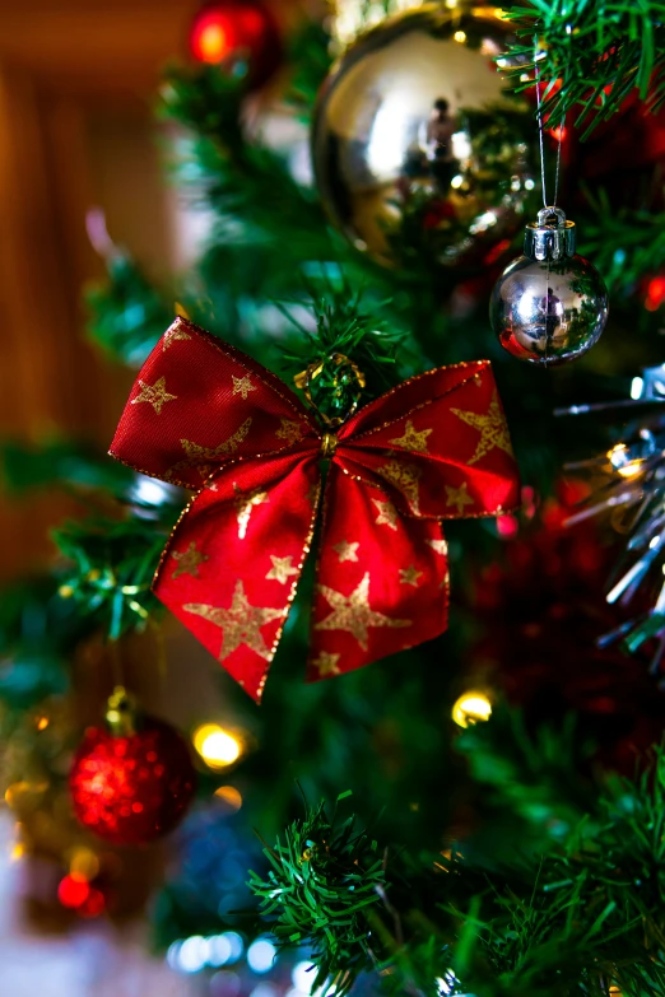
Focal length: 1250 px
which of the spot at pixel (558,8) and the small red ornament @ (131,777) does the camera see from farther away Answer: The small red ornament @ (131,777)
how far the small red ornament @ (131,777) from the red satin bow @ (279,502) Answer: 3.8 in
distance from the ribbon tail @ (242,562) to the silver ball ornament @ (549,297)? Answer: 4.1 in
checking depth order, the spot at pixel (489,180) or the silver ball ornament @ (549,297) nearer the camera? Answer: The silver ball ornament @ (549,297)
Please give distance of the spot at pixel (415,245) from the spot at pixel (558,8). Answer: 3.6 in
